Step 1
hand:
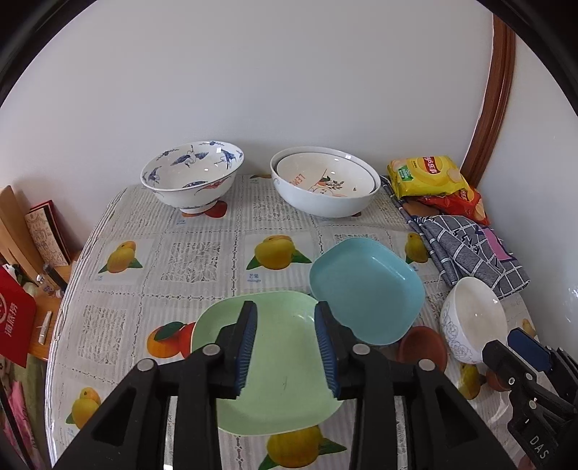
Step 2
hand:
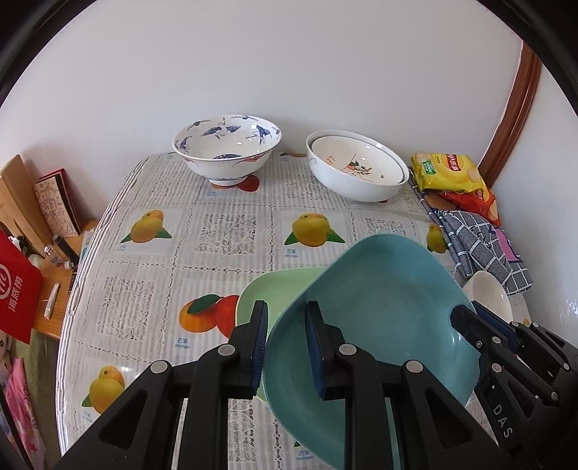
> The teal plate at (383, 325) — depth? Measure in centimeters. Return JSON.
{"result_cm": 13.5}
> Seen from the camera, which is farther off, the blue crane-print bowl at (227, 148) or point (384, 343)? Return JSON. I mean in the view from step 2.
{"result": "blue crane-print bowl at (227, 148)"}
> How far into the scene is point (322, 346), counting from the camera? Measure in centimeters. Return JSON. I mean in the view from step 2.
{"result_cm": 8.1}
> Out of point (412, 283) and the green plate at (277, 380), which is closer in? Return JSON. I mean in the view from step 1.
{"result": "green plate at (277, 380)"}
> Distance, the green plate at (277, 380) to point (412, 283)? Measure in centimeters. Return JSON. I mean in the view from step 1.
{"result_cm": 21.3}
